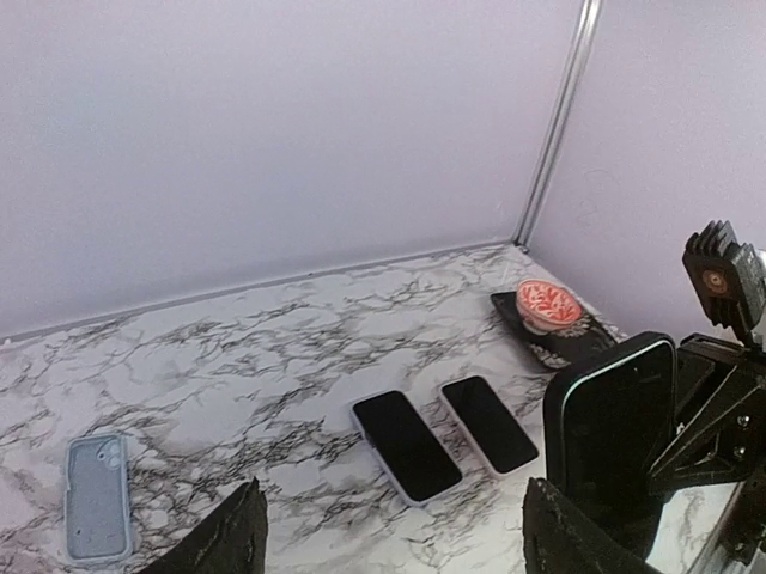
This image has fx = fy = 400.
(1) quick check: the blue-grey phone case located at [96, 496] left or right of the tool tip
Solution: Left
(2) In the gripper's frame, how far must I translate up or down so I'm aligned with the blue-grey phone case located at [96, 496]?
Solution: Down: 23.7 cm
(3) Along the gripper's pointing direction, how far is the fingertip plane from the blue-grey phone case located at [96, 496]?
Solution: 13.1 cm
